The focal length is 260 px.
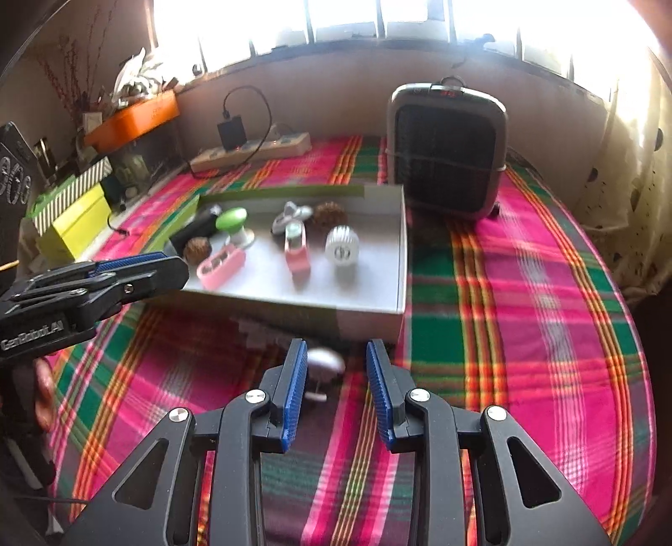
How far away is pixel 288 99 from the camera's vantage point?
0.446 meters

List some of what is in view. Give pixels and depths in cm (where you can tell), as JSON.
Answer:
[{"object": "grey space heater", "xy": [447, 147], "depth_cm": 19.2}, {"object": "orange tray", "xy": [135, 120]}, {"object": "green-topped knob", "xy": [231, 219], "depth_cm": 22.9}, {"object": "shallow white box", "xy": [401, 235]}, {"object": "white ribbed cap", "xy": [342, 252], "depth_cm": 20.2}]

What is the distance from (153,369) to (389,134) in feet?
0.979

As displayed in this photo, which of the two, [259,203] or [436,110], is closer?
[436,110]

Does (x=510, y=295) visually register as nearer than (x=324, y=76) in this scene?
Yes

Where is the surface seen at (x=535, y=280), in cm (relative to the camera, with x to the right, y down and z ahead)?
(18.0, -0.1, 18.0)

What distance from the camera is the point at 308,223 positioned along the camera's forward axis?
0.257 m

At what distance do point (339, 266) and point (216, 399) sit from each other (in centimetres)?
14.0

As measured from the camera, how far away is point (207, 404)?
142 mm

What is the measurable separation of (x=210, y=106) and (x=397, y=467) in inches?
28.15

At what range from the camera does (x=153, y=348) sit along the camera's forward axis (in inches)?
6.88

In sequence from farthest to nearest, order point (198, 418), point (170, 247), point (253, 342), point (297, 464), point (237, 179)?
1. point (237, 179)
2. point (170, 247)
3. point (253, 342)
4. point (297, 464)
5. point (198, 418)

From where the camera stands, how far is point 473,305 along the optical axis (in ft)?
0.569

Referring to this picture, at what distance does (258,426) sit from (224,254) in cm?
18.6

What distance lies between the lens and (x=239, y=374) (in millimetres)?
157

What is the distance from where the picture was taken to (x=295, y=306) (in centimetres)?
14.9

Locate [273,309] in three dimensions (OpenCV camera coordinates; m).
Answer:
(-0.037, 0.017, 0.155)

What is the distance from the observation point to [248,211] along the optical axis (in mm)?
284
